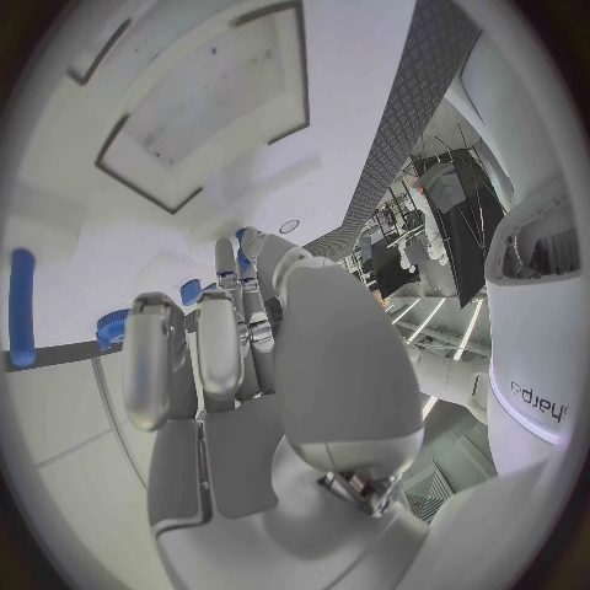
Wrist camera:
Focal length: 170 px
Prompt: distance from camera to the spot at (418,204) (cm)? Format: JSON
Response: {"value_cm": 186.9}

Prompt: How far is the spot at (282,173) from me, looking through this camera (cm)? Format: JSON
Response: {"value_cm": 9.7}

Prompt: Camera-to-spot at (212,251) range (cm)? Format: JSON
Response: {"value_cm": 13.6}

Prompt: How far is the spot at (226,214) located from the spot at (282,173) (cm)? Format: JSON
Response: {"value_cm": 4.4}

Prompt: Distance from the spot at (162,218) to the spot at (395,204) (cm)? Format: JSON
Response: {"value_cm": 289.0}

